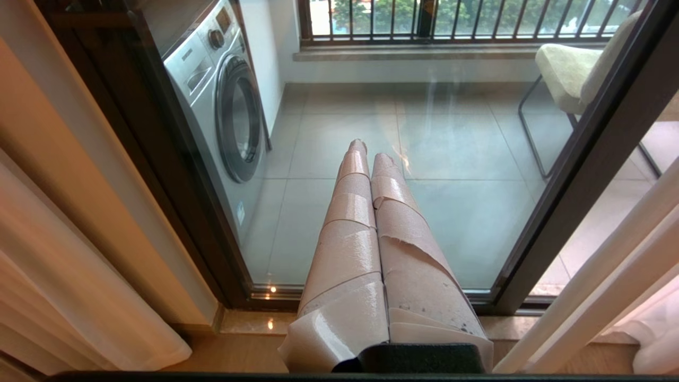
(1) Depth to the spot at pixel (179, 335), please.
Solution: 44.8 inches.
